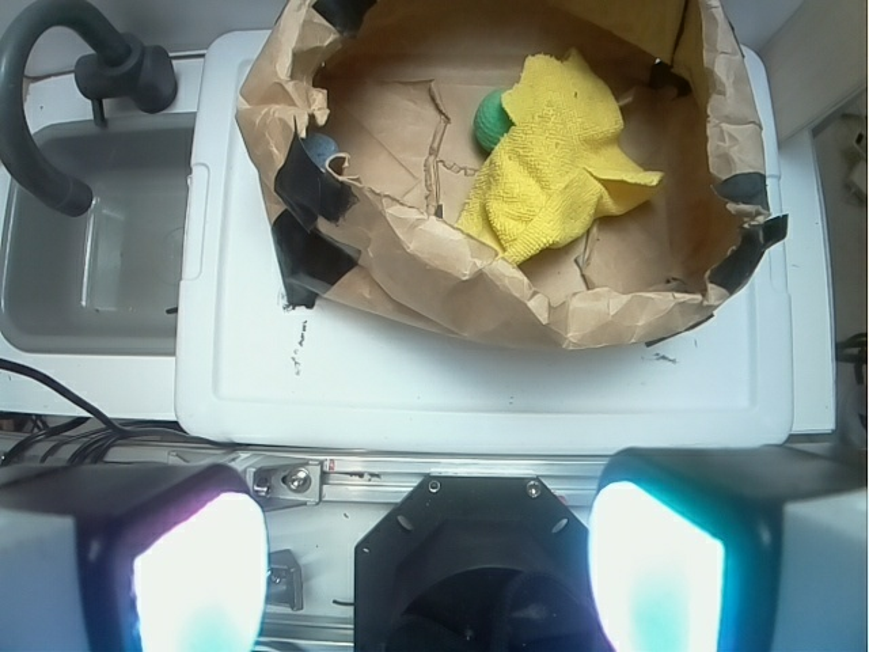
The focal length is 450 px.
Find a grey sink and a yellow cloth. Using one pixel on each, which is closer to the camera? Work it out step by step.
Grey sink: pixel (88, 257), depth ≈ 33.5 cm
Yellow cloth: pixel (557, 156), depth ≈ 24.3 cm
Comparison: 24.3 < 33.5
Closer to the camera: yellow cloth
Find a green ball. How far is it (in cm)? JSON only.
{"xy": [493, 116], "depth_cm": 27.2}
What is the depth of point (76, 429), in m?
0.315
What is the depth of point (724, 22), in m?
0.188
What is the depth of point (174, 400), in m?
0.298
